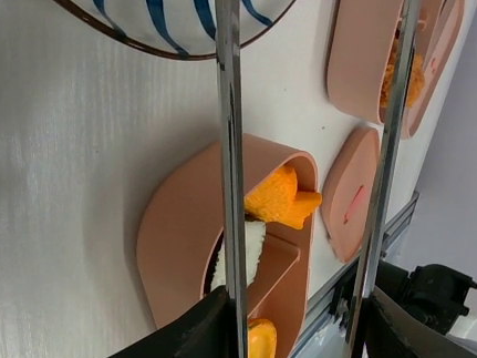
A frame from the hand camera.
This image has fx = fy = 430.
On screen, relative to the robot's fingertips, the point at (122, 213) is higher.
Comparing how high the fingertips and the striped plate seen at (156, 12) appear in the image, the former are lower.
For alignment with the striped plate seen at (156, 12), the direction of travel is left.
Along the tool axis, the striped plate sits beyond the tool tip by 6.9 centimeters.
